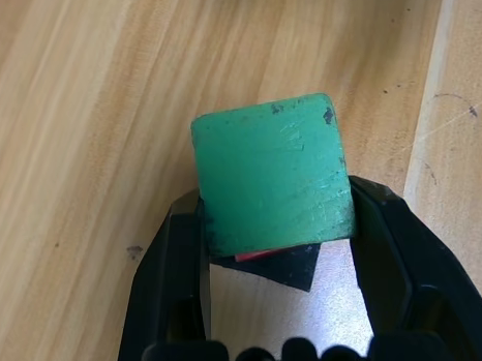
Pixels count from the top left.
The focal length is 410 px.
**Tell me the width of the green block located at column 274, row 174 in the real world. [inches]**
Around 1.6 in

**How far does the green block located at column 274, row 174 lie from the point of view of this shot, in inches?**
Around 4.6 in

